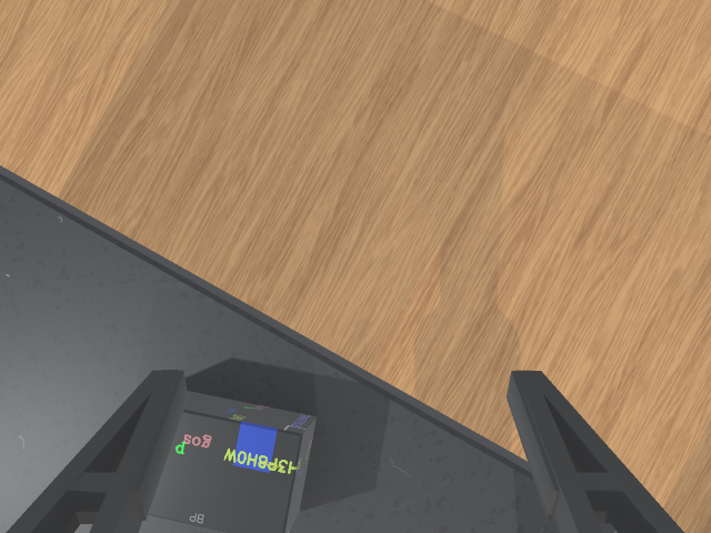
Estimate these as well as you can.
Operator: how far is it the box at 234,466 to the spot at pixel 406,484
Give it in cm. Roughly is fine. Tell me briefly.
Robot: About 7 cm, straight-line.
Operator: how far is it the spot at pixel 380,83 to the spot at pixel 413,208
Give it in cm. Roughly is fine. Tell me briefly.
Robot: About 20 cm, straight-line.
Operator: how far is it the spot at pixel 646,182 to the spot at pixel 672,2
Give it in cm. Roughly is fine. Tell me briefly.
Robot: About 28 cm, straight-line.
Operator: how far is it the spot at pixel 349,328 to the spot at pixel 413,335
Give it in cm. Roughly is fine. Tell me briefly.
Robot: About 10 cm, straight-line.
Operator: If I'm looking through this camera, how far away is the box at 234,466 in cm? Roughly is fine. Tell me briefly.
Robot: About 20 cm from the camera.
